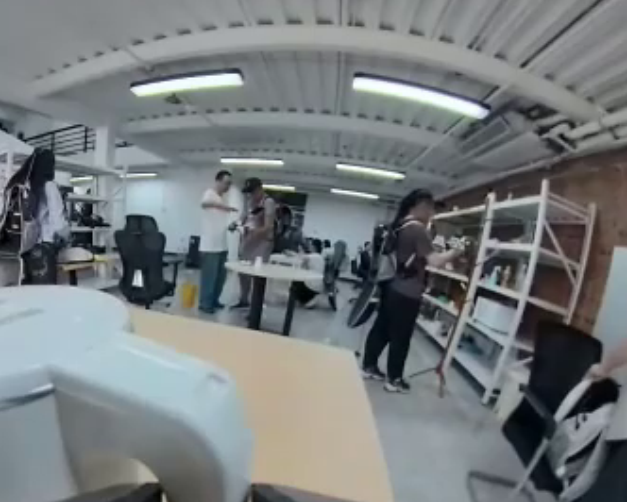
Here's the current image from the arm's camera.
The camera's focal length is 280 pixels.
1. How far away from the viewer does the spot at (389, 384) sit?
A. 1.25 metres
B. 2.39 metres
B
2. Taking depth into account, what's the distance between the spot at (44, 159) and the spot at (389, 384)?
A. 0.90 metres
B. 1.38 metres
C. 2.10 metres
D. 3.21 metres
D
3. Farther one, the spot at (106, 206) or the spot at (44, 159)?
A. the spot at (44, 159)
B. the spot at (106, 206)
B
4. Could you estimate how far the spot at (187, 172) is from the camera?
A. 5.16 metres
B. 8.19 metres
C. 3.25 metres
A
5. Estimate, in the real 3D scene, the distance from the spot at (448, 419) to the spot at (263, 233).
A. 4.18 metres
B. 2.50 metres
B
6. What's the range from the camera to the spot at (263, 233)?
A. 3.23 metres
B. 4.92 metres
A
